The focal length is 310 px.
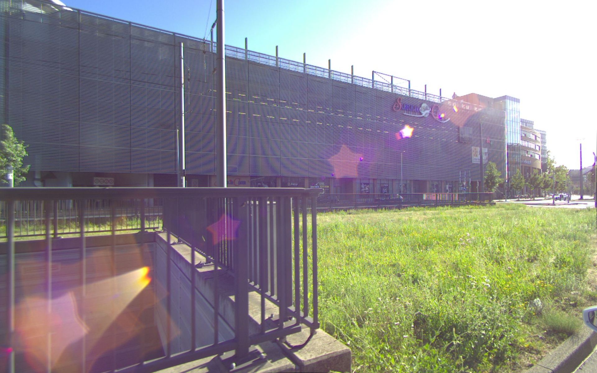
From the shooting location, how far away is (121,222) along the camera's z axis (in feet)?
49.3

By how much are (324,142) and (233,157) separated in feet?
56.0

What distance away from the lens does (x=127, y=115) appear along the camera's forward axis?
1542 inches

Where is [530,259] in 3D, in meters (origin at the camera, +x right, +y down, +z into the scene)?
(4.47, 1.32, 5.95)

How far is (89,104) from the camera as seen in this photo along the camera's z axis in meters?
38.3

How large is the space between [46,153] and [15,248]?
3620 centimetres

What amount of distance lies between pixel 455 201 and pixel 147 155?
37.3 m

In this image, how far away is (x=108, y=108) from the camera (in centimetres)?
3822

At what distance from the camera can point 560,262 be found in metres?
5.16

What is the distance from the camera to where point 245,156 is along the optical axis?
4721 cm

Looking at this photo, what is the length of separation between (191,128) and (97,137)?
11.5 m

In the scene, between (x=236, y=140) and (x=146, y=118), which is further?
(x=236, y=140)

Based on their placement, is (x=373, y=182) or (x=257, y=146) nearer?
(x=257, y=146)

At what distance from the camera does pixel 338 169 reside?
56637 mm

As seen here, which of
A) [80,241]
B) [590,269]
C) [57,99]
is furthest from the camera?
[57,99]

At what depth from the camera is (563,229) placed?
9.26 metres

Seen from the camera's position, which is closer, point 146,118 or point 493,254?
point 493,254

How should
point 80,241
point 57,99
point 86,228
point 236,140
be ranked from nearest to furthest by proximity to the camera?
point 80,241 → point 86,228 → point 57,99 → point 236,140

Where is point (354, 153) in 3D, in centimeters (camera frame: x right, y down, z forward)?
(1032, -646, 5879)

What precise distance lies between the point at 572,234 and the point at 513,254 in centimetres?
397

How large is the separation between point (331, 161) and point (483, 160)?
160 feet

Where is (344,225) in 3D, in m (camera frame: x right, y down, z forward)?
(1.55, 1.25, 10.73)

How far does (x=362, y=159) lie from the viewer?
59.1 metres
